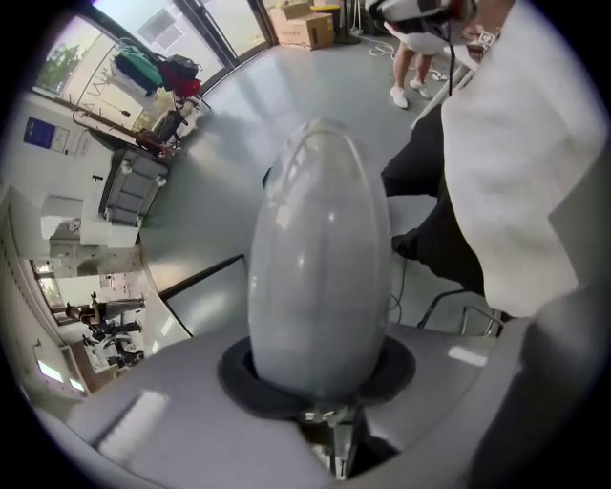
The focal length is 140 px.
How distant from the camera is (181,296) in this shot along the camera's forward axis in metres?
1.25

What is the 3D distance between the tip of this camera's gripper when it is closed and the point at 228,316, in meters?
1.38

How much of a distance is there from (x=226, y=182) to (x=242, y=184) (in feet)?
0.62

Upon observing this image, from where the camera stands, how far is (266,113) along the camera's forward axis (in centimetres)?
106.6

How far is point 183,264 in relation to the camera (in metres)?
1.23

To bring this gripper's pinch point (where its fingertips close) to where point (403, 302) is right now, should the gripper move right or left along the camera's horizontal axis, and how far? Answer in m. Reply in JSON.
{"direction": "right", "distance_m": 0.680}

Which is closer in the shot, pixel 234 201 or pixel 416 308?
pixel 416 308

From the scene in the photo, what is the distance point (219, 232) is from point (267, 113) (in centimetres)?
120.3

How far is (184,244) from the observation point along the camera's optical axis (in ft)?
4.02

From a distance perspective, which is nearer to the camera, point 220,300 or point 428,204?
point 428,204

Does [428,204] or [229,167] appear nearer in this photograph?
[428,204]

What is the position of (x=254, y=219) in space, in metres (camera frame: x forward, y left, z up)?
(1.067, 0.420, 0.181)

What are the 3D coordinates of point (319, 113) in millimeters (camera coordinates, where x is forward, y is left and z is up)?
(977, -88, 1094)

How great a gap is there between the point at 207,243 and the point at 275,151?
99.5cm

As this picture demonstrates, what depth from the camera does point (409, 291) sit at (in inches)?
35.17

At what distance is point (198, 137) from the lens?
123.6 cm

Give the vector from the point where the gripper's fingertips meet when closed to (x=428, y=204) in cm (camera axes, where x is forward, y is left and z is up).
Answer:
(72.8, -83.9, 32.1)

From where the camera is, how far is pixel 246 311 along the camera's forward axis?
1076mm

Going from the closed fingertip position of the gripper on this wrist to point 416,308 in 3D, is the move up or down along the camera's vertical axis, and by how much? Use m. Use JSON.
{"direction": "down", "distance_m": 0.437}

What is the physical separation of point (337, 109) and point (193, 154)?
1.59 metres

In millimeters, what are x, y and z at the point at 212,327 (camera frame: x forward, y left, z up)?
(1151, 952, -837)

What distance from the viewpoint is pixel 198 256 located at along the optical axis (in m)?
1.18

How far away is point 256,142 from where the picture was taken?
1.08m

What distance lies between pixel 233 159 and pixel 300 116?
70.6 centimetres

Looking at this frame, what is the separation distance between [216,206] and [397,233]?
1.48 m
